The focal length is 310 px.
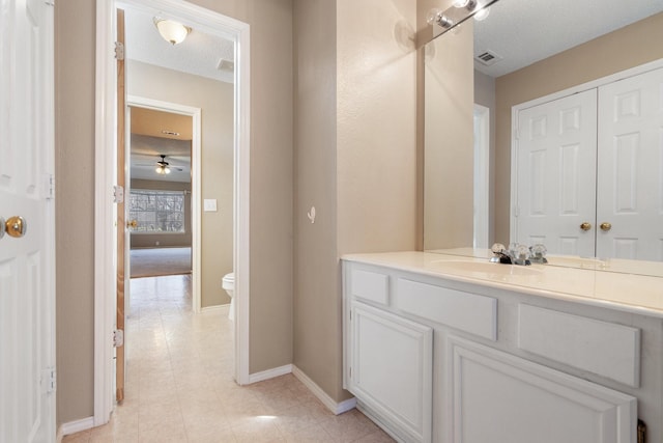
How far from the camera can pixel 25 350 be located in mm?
1018

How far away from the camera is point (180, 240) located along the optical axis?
11.1m

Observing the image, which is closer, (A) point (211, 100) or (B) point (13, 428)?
(B) point (13, 428)

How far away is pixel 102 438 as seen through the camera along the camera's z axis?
141cm

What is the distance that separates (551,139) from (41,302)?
2.18 m

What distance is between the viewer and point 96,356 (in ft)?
4.91

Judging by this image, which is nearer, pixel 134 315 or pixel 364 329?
pixel 364 329

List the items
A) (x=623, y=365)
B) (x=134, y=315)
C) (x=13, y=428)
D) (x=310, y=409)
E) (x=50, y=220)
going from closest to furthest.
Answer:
(x=623, y=365), (x=13, y=428), (x=50, y=220), (x=310, y=409), (x=134, y=315)

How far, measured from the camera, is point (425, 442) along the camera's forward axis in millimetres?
1152

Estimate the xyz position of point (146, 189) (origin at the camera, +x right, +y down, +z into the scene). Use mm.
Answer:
(-5954, -1034, 10016)

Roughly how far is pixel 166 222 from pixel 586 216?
38.9 feet

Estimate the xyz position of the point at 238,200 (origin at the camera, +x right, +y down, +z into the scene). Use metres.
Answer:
(-0.55, -0.12, 1.86)

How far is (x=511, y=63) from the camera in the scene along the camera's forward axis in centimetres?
149

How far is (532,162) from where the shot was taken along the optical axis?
142cm

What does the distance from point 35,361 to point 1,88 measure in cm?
92

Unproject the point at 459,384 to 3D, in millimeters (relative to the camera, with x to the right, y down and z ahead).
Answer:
(432, 549, 1050)

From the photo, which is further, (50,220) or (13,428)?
(50,220)

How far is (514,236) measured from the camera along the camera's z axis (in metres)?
1.47

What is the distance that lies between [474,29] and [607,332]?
1.54m

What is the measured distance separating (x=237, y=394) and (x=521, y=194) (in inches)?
71.6

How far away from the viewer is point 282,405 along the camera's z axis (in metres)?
1.66

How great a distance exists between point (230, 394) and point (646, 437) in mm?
1725

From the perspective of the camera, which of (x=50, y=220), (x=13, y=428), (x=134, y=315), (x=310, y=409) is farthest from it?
(x=134, y=315)
